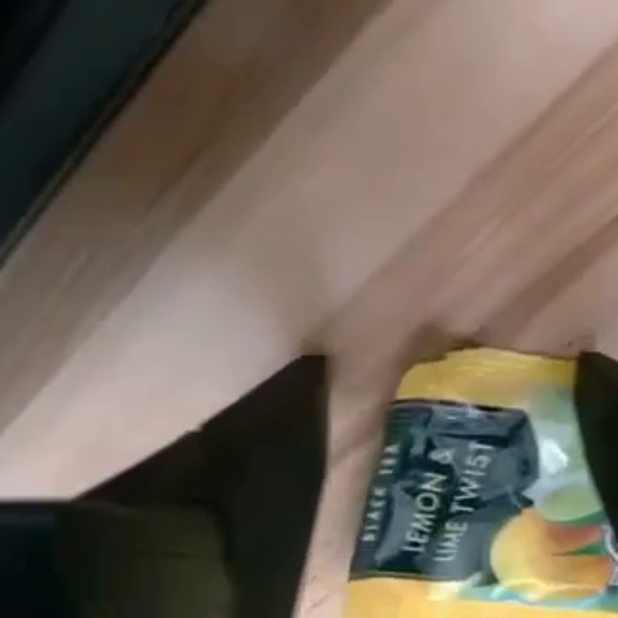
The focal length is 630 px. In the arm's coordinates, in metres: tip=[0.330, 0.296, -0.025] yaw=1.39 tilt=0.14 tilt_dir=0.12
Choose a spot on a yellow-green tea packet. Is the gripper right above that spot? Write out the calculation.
Yellow-green tea packet: pixel (495, 501)
Where the gripper would land: (456, 385)
Offset right in the image ≈ 0.004 m
Offset up in the image ≈ -0.008 m
Image right, in the arm's axes = (cos(yaw), sin(yaw)) = (cos(1.39), sin(1.39)) = (0.180, 0.984)
Image up, in the arm's axes = (-sin(yaw), cos(yaw)) = (-0.984, 0.180)
Move = offset right * image right + offset up * image up = 0.004 * (0.180, 0.984) + (-0.008) * (-0.984, 0.180) = (0.009, 0.002) m
New position = tip + move = (0.330, 0.296) + (0.009, 0.002) = (0.339, 0.298) m
Distance to move = sqrt(0.009^2 + 0.002^2) = 0.009 m
Lined up (within 0.02 m)? 0.009 < 0.02, so yes
